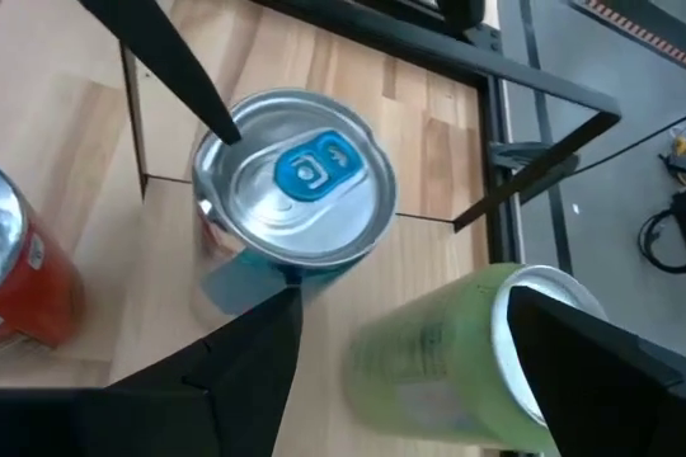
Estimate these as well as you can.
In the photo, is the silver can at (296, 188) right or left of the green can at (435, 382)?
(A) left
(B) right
(A)
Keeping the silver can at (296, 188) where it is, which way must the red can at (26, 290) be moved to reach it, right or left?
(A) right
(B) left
(A)
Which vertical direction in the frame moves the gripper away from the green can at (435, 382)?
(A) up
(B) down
(A)
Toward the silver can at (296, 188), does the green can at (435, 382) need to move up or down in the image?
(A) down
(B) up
(B)
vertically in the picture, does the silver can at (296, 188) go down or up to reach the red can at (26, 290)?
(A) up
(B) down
(B)
